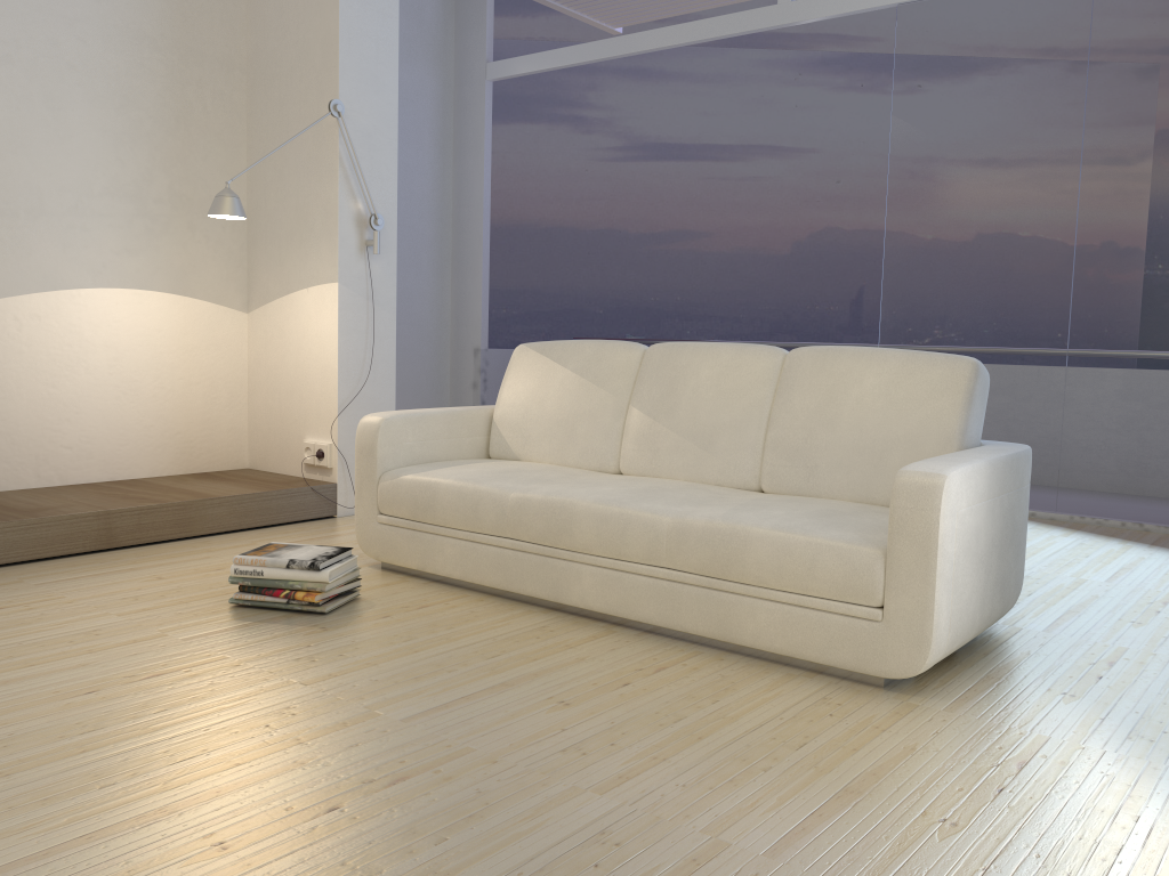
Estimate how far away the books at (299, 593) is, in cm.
321.2
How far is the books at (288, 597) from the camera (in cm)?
322.3
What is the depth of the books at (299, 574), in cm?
321.4
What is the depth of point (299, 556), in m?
3.20
